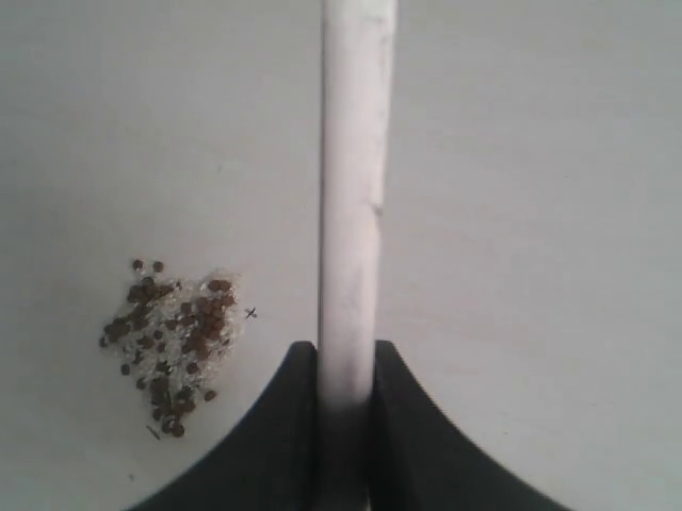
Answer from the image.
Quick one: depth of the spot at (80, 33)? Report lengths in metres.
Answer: That's 0.48 metres.
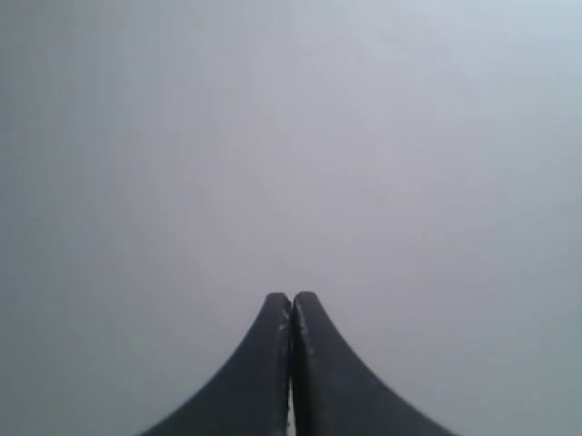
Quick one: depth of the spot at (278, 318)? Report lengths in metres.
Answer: That's 0.10 metres.
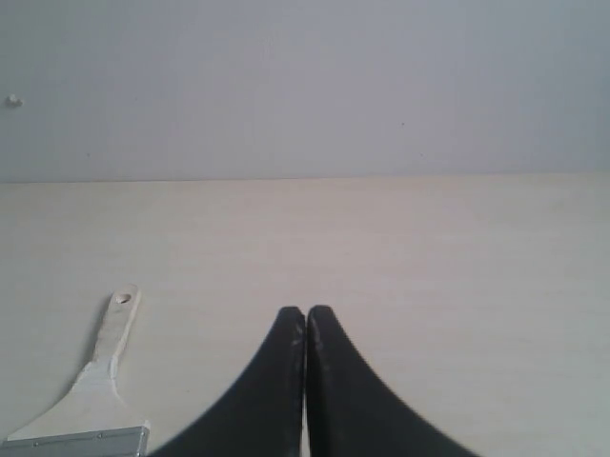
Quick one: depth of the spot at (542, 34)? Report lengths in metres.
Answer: That's 0.57 metres.
